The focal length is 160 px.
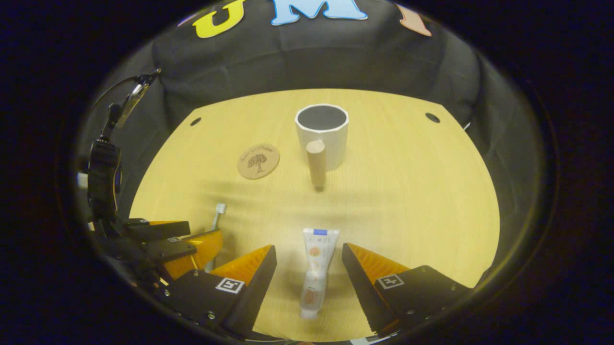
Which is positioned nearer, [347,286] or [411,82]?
[347,286]

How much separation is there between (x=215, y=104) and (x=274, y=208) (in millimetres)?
613

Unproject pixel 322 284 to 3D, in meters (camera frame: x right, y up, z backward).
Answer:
(0.018, -0.159, -0.153)

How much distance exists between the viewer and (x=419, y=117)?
338mm

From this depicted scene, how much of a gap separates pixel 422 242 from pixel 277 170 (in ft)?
0.97

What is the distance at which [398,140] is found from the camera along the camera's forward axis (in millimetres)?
295

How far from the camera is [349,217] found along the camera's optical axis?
0.22 meters

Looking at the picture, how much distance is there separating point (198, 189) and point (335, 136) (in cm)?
30.3

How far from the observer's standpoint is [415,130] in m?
0.31

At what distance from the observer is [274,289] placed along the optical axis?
0.541ft

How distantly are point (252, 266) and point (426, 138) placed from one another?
0.44 metres

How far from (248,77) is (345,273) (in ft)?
2.61

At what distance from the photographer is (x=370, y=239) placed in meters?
0.20

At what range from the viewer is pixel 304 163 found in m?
0.28

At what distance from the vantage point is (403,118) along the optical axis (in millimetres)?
340

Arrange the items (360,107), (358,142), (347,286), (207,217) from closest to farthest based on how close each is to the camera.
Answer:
(347,286), (207,217), (358,142), (360,107)

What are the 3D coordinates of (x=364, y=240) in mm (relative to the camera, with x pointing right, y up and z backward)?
(83, -105, -197)

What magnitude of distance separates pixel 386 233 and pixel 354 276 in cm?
12.5

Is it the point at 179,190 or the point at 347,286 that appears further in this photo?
the point at 179,190

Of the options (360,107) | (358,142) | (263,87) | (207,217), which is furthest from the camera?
(263,87)

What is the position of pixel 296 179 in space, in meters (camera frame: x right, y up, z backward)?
(-0.020, -0.006, -0.267)

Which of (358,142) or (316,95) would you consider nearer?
(358,142)

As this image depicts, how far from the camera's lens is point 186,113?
0.58 metres
